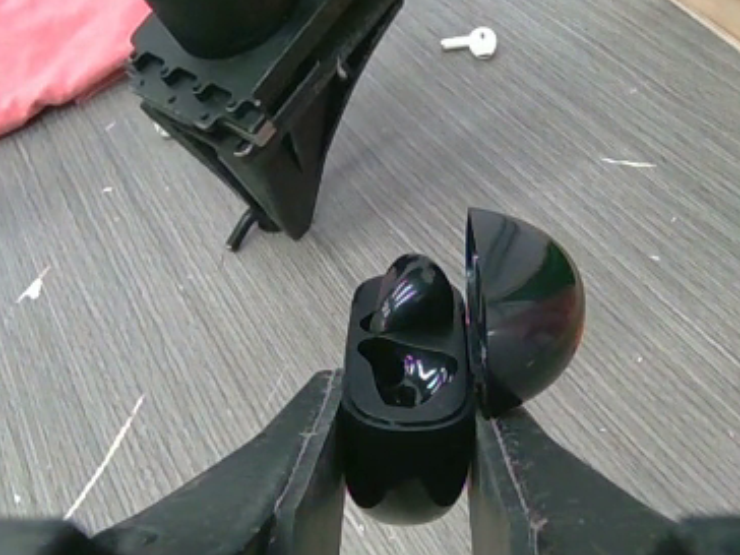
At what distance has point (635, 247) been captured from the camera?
13.52 inches

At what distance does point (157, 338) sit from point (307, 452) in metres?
0.268

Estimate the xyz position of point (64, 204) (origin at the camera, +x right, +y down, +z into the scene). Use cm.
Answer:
(-16.0, -3.8, 43.0)

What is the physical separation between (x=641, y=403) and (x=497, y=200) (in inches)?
4.90

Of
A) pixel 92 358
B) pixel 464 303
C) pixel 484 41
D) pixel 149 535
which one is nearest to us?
pixel 149 535

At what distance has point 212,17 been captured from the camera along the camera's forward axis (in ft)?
0.922

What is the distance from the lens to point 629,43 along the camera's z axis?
1.432 ft

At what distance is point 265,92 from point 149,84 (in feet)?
0.182

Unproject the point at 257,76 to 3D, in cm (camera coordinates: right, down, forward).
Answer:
(-4.0, -7.2, 29.1)

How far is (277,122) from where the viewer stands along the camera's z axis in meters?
0.302

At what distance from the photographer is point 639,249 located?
0.342 meters

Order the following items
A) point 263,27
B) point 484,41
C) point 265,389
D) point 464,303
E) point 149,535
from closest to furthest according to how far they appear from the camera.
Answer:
1. point 149,535
2. point 464,303
3. point 263,27
4. point 265,389
5. point 484,41

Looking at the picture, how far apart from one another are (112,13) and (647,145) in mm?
332

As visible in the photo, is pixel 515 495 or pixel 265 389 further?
pixel 265 389

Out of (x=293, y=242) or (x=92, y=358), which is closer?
(x=92, y=358)

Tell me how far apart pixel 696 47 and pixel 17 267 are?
1.219 feet

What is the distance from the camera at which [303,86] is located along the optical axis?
1.007 ft

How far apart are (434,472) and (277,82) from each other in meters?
0.206

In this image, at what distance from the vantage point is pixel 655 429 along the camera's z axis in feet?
0.938

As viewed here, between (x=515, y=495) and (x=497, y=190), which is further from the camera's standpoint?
(x=497, y=190)

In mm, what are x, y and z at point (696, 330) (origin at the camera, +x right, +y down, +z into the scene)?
(130, 21, 310)

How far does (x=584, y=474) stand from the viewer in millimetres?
93

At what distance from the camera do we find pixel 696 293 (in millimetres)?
321
